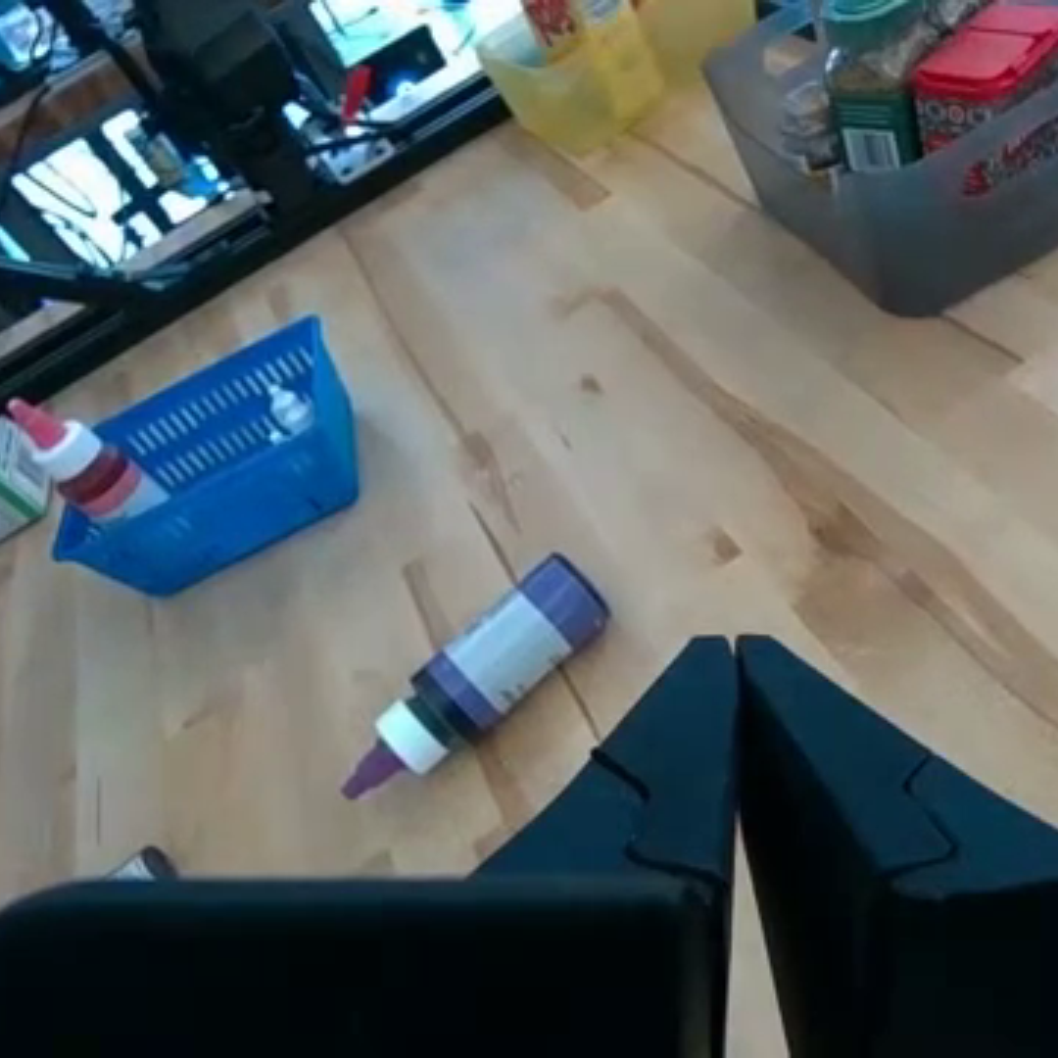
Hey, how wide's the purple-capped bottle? 3.4 centimetres
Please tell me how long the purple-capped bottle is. 12.0 centimetres
